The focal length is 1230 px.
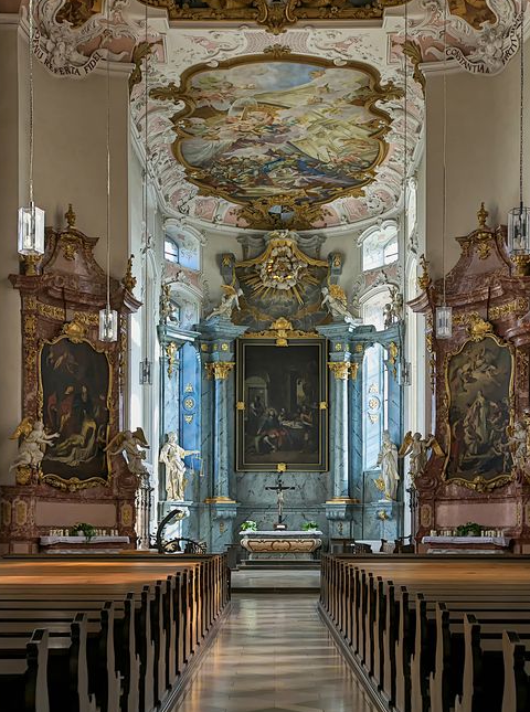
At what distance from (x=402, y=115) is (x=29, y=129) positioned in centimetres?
802

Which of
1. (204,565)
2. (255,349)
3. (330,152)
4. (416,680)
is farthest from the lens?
(255,349)

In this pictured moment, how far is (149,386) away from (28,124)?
24.6 ft

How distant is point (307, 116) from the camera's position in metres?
23.6

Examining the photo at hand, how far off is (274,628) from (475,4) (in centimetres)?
969

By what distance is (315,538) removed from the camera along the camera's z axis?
27133 millimetres

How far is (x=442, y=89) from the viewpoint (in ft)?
63.7

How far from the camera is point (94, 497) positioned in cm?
1835

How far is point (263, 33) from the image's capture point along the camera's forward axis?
1947cm

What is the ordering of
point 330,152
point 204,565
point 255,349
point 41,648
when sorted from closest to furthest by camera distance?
point 41,648, point 204,565, point 330,152, point 255,349

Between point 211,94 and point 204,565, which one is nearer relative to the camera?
point 204,565

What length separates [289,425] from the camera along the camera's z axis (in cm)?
3039

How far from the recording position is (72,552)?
1668 cm

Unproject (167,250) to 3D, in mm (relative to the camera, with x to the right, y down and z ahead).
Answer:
(-2306, -2502, 29032)

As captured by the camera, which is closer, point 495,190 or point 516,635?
point 516,635

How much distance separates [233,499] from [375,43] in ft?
44.0

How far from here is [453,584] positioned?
8.88m

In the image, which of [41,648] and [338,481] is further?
[338,481]

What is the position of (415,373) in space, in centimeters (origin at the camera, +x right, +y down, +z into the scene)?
(291, 34, 2379)

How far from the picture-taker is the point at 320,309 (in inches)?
1211

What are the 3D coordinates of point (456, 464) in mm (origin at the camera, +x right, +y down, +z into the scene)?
(2880, 1626, 18536)

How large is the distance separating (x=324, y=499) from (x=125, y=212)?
40.9 feet

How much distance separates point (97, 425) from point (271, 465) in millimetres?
11889
